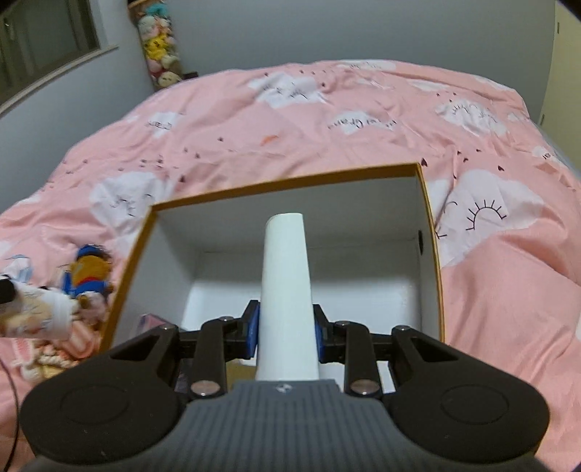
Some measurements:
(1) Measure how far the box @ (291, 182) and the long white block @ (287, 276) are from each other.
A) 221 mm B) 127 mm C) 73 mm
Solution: B
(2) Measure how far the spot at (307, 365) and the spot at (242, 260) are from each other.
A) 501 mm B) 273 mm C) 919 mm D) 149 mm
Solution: B
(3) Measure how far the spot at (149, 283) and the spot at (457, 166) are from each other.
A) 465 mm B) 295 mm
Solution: A
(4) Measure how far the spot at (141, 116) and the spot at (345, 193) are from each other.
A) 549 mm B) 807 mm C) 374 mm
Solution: B
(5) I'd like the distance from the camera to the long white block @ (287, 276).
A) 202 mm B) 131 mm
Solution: B
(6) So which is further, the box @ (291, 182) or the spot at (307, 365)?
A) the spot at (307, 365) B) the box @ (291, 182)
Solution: B
